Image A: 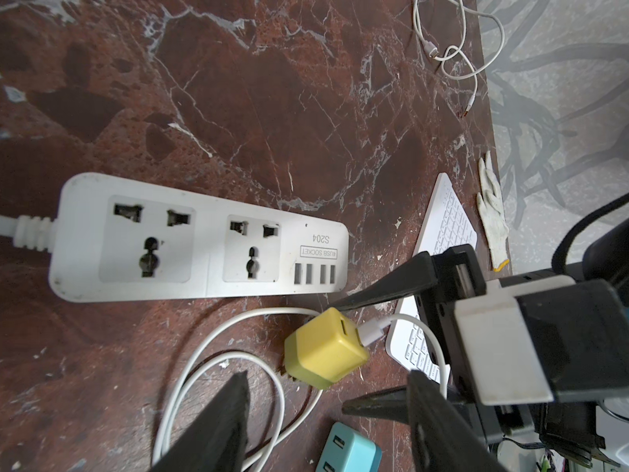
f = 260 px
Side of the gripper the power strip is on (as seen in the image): left
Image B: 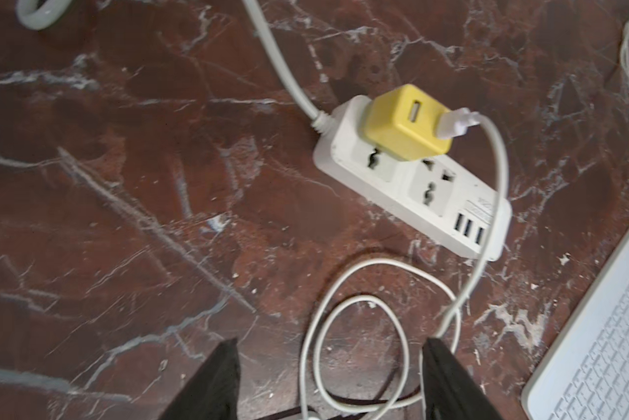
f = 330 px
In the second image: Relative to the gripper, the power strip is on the right.
